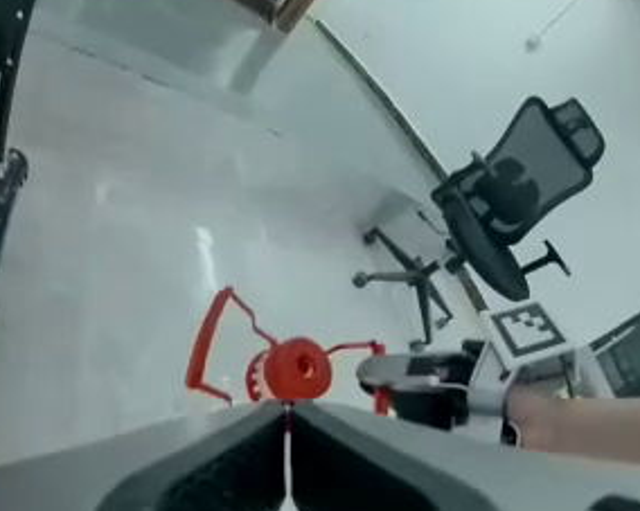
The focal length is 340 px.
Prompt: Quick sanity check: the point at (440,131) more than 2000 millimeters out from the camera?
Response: Yes.

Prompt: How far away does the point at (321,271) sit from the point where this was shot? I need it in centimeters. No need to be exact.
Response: 137 centimeters.

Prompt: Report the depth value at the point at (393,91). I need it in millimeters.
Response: 3171 millimeters.

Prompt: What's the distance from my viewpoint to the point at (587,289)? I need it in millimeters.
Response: 1832 millimeters.

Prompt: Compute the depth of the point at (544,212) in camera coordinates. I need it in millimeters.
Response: 1506 millimeters.

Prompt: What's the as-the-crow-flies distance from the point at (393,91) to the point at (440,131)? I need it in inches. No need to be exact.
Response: 31 inches.

